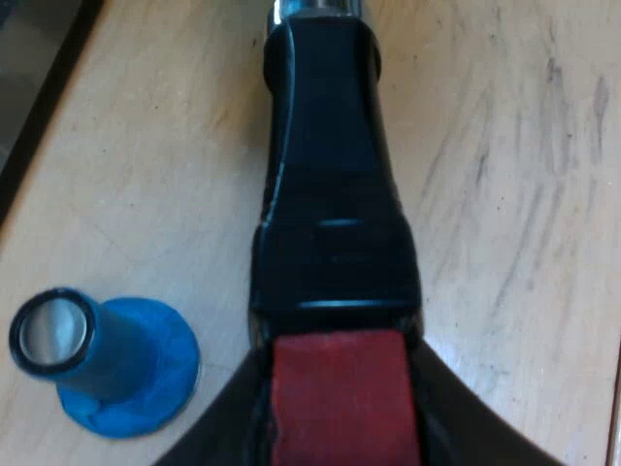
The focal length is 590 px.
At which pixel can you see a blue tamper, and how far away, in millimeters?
(107,364), 170 millimeters

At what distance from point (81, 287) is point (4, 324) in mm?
31

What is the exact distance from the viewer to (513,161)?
24.8 centimetres

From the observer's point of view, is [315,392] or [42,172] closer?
[315,392]

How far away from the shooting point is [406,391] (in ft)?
0.276

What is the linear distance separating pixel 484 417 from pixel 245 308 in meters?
0.156

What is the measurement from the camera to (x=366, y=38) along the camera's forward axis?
4.86 inches

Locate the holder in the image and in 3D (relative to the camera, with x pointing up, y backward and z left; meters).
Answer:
(330, 194), at (0.009, -0.099, -0.002)

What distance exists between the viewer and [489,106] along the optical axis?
0.844 ft

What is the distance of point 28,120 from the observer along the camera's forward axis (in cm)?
23.9

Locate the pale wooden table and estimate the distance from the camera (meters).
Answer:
(514, 194), 0.243 meters

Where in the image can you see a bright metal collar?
(315,8)

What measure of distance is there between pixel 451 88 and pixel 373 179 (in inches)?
6.96

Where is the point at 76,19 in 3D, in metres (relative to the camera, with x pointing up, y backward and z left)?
(0.098, -0.256, 0.104)

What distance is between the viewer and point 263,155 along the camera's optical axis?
25.3 cm

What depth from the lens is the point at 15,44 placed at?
22.3 centimetres

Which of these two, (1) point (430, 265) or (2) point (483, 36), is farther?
(2) point (483, 36)

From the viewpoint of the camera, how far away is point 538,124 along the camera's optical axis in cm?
25.3

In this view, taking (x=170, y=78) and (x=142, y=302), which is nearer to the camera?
(x=142, y=302)

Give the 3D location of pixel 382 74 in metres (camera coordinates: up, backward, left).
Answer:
(0.078, -0.265, -0.029)

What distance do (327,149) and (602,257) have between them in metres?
0.169
